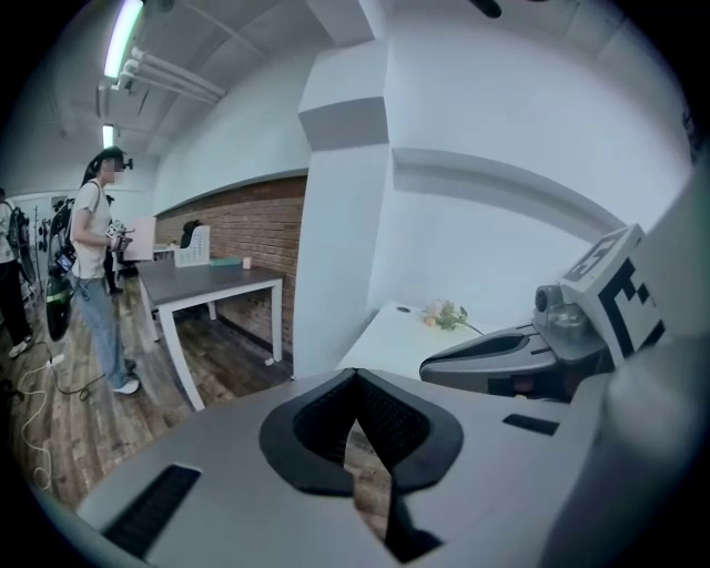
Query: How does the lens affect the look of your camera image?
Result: It gives a wide fisheye view, with curved lines and dark corners.
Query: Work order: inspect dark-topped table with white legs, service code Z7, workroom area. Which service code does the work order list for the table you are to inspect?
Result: The work order lists service code Z7 for the table.
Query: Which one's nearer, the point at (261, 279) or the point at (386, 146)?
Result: That's the point at (386, 146).
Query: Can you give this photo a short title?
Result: Gripper's view of a workroom
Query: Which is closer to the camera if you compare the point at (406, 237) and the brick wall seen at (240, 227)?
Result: Going with the point at (406, 237).
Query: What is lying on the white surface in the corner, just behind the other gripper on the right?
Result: A small bunch of flowers
